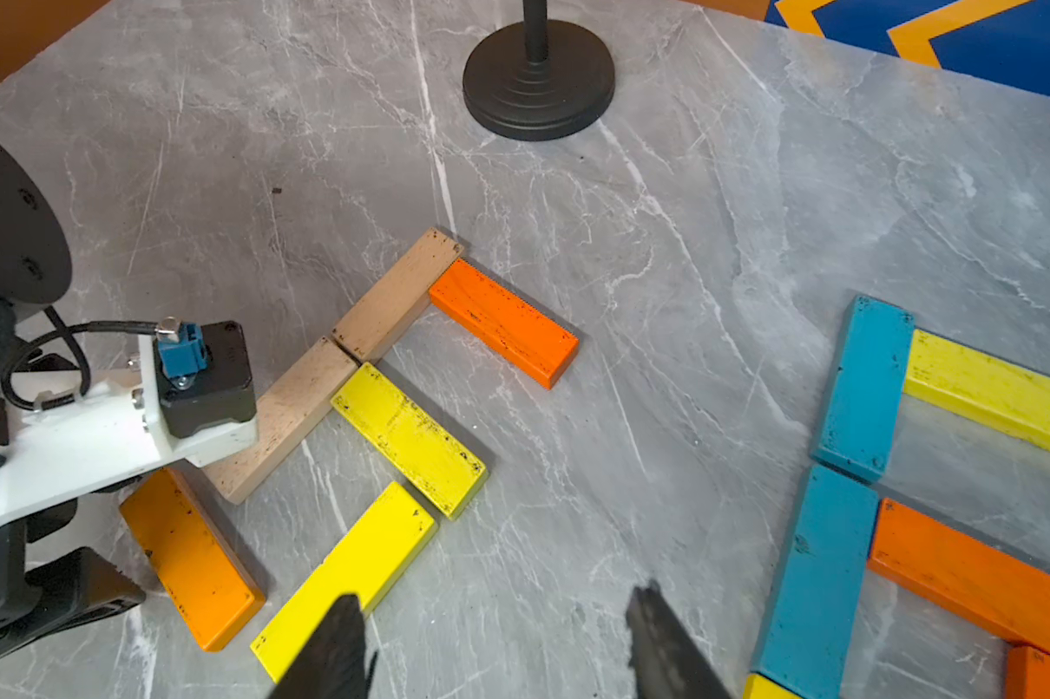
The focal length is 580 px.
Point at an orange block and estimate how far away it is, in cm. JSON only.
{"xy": [520, 334], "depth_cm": 32.8}
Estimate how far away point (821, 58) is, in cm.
43.8
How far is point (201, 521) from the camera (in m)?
0.292
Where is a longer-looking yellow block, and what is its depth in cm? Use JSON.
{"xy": [370, 558], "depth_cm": 27.6}
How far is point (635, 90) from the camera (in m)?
0.441
